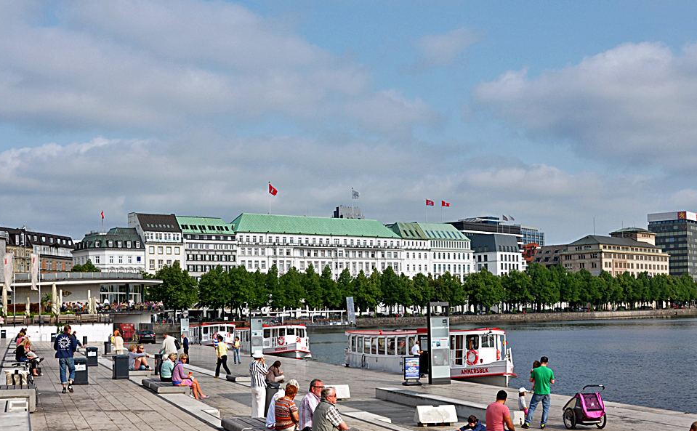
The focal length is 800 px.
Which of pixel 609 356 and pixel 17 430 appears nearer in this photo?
pixel 17 430

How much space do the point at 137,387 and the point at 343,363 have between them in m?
37.4

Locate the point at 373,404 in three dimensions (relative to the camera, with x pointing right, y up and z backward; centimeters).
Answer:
(84, -644, -2722)

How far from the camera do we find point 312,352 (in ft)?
260

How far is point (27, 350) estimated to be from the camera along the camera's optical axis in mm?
31618

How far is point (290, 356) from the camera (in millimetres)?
63049

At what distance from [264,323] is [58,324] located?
64.8 ft

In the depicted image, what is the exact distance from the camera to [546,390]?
22.0 meters

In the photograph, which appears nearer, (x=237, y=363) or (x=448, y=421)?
(x=448, y=421)

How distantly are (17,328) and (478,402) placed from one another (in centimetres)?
6409

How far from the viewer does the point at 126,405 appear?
22799mm

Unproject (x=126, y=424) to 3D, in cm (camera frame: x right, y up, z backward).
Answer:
(-531, -500, -1918)

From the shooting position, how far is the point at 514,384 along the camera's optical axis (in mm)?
48715

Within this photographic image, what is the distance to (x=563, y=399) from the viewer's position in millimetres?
29568

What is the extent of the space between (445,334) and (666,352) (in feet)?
159

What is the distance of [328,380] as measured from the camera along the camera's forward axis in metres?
37.8

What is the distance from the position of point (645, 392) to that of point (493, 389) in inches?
681

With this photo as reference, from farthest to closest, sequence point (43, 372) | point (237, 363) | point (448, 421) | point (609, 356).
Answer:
point (609, 356), point (237, 363), point (43, 372), point (448, 421)

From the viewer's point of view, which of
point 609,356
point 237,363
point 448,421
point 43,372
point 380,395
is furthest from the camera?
point 609,356

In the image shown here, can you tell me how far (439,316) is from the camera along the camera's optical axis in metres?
33.9

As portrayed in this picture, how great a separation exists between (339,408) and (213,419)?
5.65 metres

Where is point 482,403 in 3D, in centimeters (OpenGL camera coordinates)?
(413, -582, -2467)

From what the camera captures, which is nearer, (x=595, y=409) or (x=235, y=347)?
(x=595, y=409)
